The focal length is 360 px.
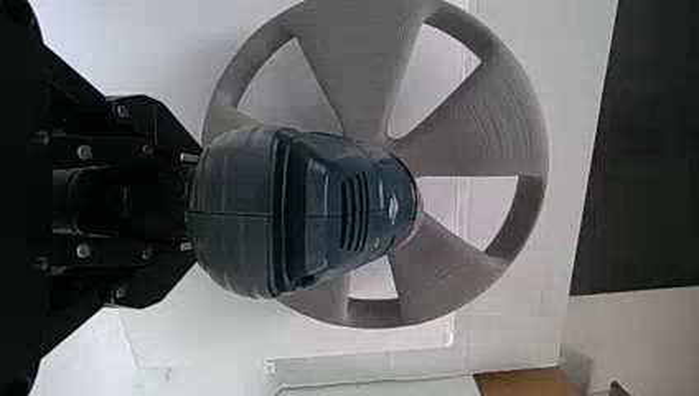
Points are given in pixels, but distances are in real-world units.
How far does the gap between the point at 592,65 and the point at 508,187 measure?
1.230 feet

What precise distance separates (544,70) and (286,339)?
0.909 meters

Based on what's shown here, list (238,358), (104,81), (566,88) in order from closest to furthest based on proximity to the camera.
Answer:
1. (104,81)
2. (238,358)
3. (566,88)

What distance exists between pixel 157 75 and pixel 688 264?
1611 millimetres

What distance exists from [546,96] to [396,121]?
76.5 cm

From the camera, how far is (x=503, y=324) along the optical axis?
3.726ft

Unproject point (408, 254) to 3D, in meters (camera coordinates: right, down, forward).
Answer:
(0.051, 0.047, 0.308)

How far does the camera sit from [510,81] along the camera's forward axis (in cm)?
25.5

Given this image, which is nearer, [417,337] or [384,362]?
[417,337]

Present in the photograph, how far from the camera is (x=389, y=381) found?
119.3cm

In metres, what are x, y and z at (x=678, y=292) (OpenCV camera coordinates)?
(1.150, 0.322, 1.231)

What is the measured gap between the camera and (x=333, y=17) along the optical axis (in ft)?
0.847

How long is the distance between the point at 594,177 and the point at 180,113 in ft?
3.727

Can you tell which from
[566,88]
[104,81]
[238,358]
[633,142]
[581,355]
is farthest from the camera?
[581,355]

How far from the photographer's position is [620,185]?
106.9cm

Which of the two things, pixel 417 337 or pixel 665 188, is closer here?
pixel 417 337

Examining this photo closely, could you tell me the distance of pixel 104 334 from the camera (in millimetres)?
383

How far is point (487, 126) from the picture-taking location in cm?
26.6

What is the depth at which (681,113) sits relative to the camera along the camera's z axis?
1008mm

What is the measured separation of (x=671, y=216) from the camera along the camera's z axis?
44.19 inches

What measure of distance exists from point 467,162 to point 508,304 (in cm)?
99.4

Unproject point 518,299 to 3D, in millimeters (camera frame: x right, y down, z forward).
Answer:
(533, 311, 1111)

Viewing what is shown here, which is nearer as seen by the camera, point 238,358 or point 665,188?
point 238,358
